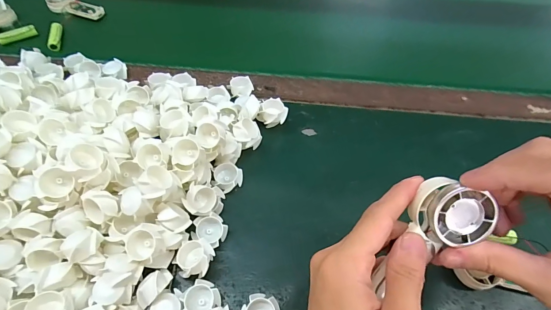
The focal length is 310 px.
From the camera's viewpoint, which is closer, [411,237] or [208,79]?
[411,237]

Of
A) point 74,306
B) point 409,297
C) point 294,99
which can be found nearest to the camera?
point 409,297

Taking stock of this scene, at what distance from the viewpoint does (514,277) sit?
176mm

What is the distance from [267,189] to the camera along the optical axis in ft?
1.118

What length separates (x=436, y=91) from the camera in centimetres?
42.0

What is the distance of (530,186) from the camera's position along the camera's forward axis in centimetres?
15.7

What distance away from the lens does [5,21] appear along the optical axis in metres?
0.472

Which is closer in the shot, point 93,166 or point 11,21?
point 93,166

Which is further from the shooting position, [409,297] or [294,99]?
[294,99]

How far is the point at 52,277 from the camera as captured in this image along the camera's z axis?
25.1cm

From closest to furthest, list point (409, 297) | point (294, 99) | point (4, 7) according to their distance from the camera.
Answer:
point (409, 297) < point (294, 99) < point (4, 7)

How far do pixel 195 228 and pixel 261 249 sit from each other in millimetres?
66

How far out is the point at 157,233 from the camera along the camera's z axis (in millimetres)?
267

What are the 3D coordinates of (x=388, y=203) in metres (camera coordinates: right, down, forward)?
(0.069, 0.029, 0.193)

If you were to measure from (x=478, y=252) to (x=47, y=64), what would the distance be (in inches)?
19.47

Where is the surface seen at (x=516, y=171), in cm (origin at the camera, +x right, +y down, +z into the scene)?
(12.4, 0.8, 16.2)

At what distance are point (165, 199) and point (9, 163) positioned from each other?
136mm

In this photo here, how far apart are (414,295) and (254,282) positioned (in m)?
0.156

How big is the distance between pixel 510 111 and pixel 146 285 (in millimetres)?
464

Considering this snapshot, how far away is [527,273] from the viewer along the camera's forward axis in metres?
0.173

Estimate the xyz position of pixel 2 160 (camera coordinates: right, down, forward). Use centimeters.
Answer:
(-22.6, 0.5, 26.0)

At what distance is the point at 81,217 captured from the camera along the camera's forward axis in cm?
26.8

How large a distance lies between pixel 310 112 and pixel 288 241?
163mm
